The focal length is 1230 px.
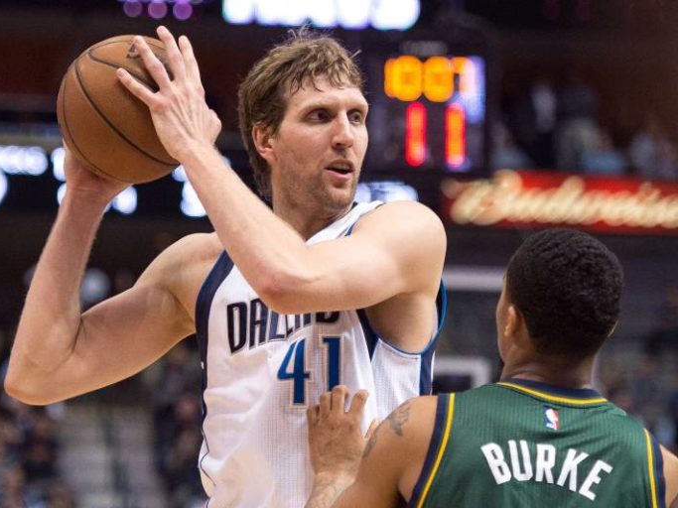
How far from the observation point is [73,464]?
1189 centimetres

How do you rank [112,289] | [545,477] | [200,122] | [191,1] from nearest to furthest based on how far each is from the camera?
1. [545,477]
2. [200,122]
3. [191,1]
4. [112,289]

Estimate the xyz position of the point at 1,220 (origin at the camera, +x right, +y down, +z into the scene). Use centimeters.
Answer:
(-329, -32, 1198)

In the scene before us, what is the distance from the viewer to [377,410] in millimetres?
2974

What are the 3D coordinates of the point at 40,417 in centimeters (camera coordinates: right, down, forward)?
(-287, 157, 1181)

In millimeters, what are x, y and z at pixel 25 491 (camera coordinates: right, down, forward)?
(-2698, 2045, 10559)

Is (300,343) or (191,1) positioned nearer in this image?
(300,343)

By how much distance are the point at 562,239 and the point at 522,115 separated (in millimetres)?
12957

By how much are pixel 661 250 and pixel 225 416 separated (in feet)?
45.0

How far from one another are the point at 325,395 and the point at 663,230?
11557 millimetres

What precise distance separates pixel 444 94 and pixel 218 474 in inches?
249

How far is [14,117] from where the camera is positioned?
467 inches

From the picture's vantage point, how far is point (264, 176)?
11.1ft

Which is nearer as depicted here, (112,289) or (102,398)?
(102,398)

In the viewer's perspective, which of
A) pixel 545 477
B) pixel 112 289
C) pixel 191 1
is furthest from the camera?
pixel 112 289

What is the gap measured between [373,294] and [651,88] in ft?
53.0

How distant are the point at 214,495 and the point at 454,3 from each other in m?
7.82

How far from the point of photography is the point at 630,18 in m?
16.3

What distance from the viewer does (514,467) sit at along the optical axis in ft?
7.81

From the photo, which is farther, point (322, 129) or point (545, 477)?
point (322, 129)

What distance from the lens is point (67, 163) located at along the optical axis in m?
3.40

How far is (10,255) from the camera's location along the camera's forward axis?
54.6 ft

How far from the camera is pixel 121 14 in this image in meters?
11.5
